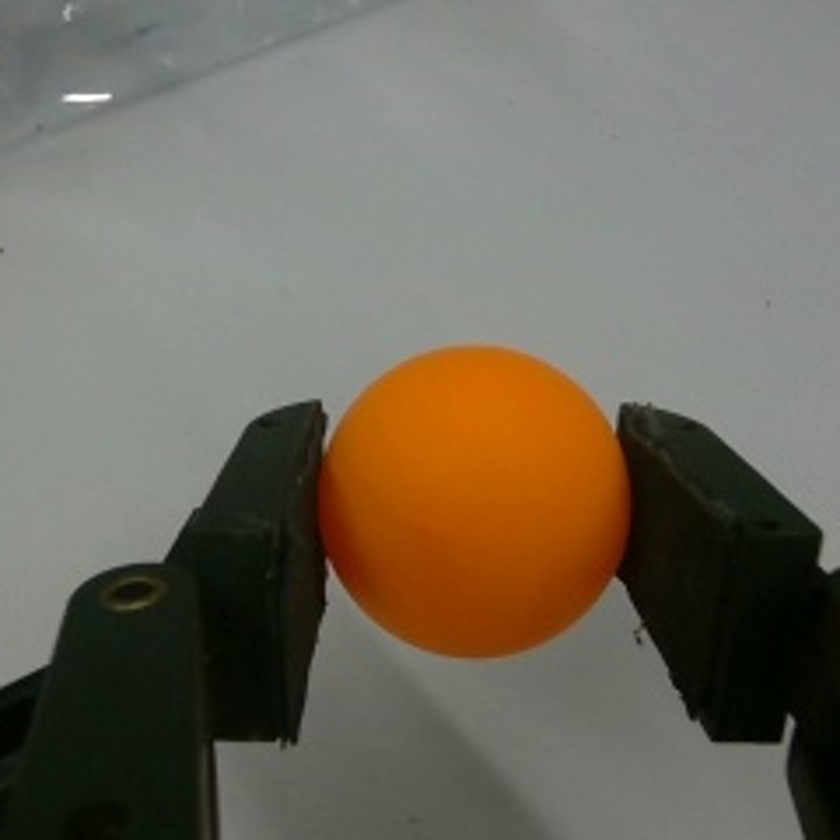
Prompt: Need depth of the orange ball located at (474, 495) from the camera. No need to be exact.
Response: The range from the camera to the orange ball located at (474, 495) is 70 millimeters.

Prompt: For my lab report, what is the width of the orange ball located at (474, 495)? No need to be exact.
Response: A gripper closing on the orange ball located at (474, 495) needs an opening of about 33 millimeters.

